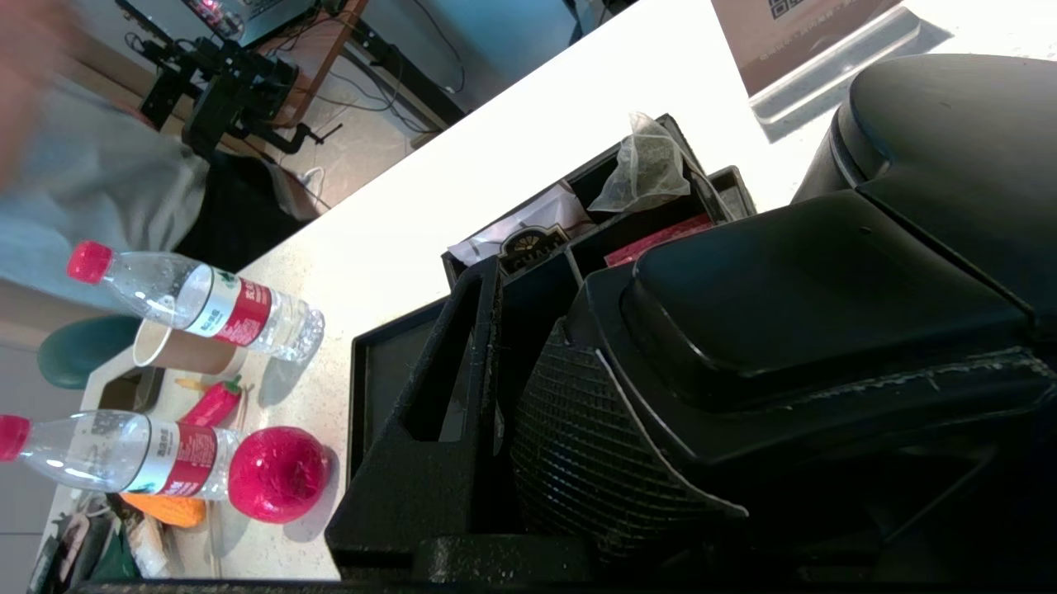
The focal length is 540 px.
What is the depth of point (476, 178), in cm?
53.0
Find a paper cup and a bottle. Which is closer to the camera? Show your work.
Paper cup: pixel (167, 347), depth ≈ 56.3 cm
Bottle: pixel (182, 294), depth ≈ 45.9 cm
Comparison: 45.9 < 56.3
Closer to the camera: bottle
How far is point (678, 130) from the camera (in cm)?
30.1
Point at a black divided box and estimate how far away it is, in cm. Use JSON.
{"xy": [541, 287], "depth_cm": 34.2}
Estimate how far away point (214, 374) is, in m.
0.623
